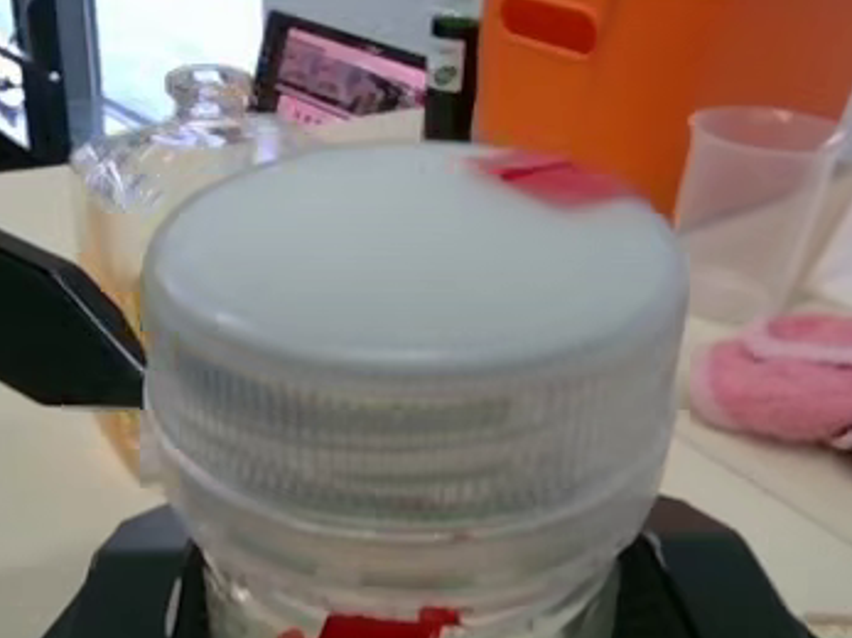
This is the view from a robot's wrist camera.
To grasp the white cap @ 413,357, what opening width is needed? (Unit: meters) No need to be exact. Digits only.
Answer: 0.04
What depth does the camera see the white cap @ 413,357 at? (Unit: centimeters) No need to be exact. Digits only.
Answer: 6
